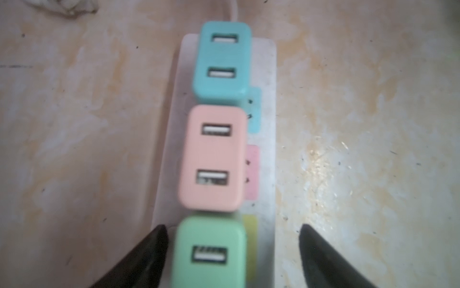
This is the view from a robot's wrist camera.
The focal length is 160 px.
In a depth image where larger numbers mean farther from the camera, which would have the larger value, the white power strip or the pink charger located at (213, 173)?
the white power strip

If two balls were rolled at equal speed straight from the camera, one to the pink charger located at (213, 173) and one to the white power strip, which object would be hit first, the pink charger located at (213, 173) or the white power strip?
the pink charger

